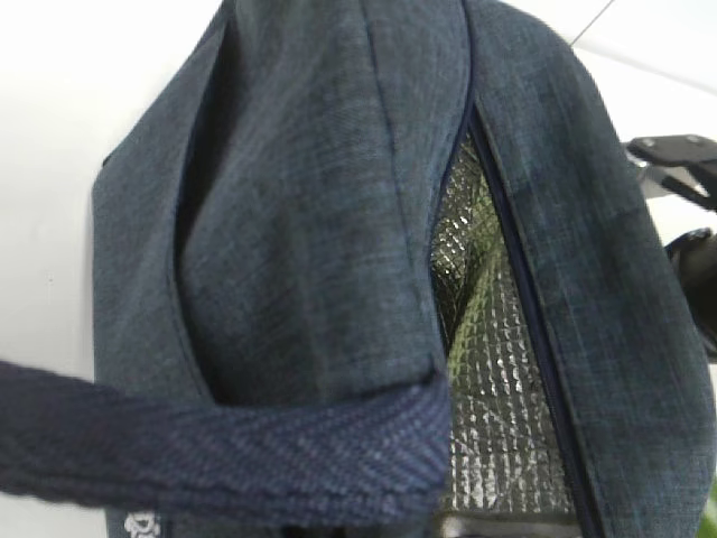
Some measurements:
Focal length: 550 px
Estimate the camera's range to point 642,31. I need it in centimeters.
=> Roughly 51.2 cm
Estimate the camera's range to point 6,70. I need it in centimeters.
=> Roughly 26.7 cm
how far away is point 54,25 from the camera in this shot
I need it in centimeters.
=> Roughly 28.9 cm
